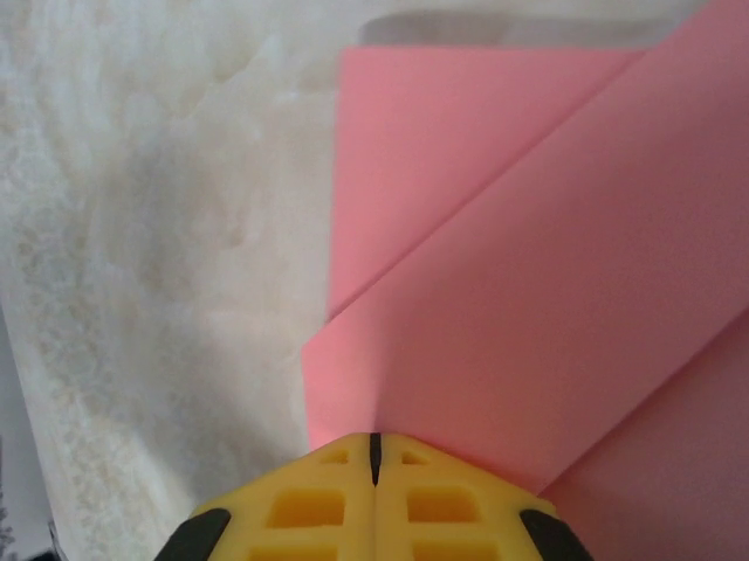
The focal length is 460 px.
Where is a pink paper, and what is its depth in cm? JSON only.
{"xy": [555, 303], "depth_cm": 6.6}
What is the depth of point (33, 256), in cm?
32.3
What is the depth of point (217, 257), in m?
0.14
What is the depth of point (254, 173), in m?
0.12
